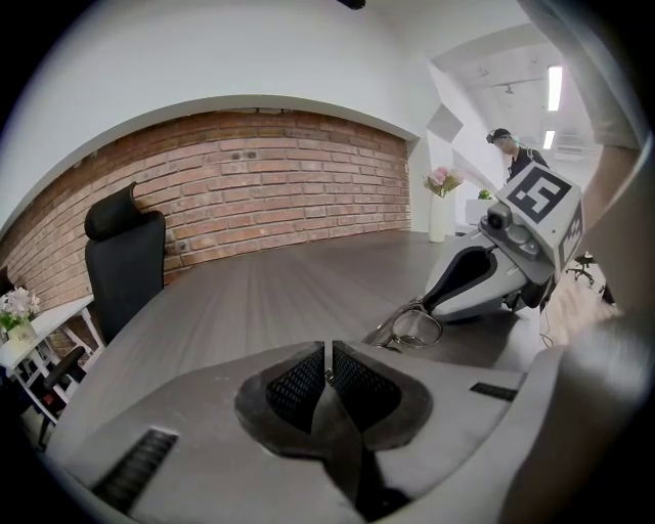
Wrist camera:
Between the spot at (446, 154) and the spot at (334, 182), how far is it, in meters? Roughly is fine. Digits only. 1.05
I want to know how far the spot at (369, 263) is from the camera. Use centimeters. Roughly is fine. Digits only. 39
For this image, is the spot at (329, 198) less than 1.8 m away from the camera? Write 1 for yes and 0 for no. 1
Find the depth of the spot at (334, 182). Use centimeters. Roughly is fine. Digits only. 79
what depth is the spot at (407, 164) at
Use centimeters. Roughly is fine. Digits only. 102
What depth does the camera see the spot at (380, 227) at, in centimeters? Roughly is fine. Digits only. 101
